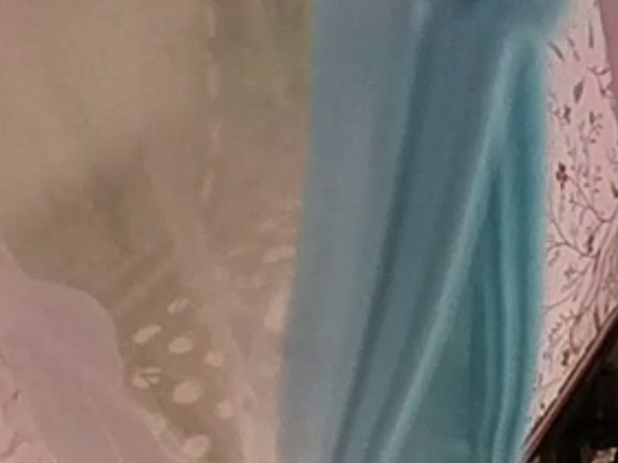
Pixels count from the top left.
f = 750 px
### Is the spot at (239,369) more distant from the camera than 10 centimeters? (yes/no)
Yes

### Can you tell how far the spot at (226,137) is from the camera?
Roughly 21.0 centimeters from the viewpoint.

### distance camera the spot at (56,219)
About 19.4 centimeters.

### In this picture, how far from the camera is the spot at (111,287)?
I'd estimate 20.1 centimeters.

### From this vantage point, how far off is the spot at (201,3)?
21.1 centimeters from the camera.

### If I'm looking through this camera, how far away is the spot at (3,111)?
Its depth is about 18.3 centimeters.

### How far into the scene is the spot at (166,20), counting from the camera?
Roughly 20.7 centimeters.

